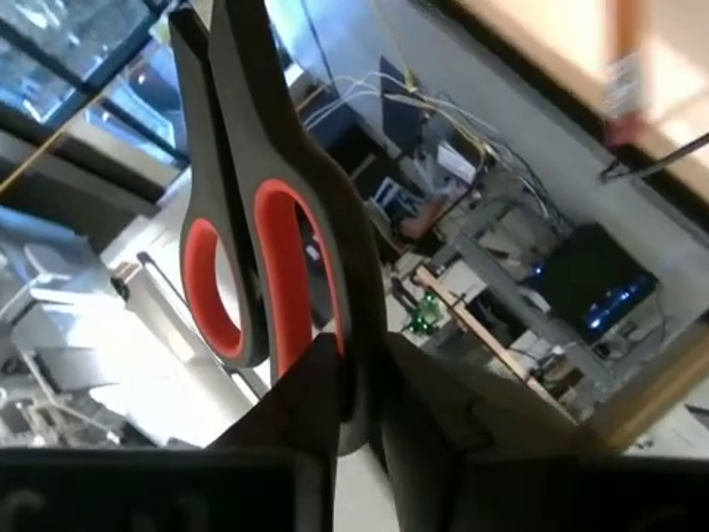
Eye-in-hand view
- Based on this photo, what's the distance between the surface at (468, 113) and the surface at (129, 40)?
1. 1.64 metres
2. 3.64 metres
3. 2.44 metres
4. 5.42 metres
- 3
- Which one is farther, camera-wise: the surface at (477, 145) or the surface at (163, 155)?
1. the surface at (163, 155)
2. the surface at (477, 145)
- 1
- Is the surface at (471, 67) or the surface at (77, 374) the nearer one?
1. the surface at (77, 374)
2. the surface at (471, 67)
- 2
